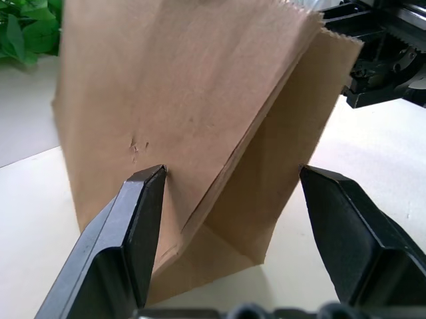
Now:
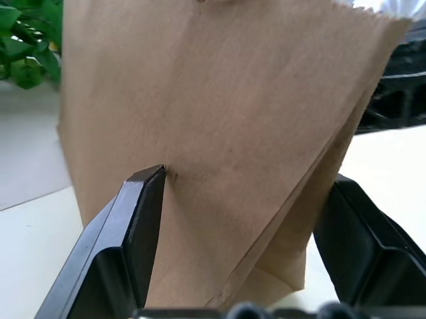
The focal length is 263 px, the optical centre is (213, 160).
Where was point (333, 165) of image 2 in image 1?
on the gripper
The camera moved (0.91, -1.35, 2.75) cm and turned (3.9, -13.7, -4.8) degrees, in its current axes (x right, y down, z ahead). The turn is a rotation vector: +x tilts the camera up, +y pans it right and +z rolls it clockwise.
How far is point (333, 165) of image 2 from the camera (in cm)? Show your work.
In image 1: it moves with the camera, so can't triangulate
Depth by eye: about 7.0 cm
